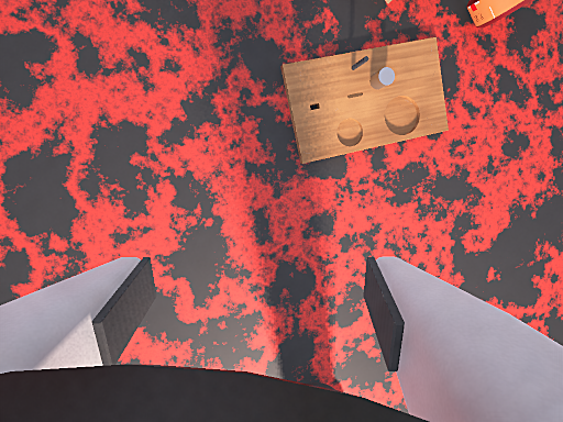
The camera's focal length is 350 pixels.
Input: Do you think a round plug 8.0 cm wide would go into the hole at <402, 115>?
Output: no
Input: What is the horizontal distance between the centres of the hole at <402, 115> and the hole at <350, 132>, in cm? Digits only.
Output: 7.1
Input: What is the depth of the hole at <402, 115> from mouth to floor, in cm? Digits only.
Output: 0.7
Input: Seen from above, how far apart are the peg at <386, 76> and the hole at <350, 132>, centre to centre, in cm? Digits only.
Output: 6.9
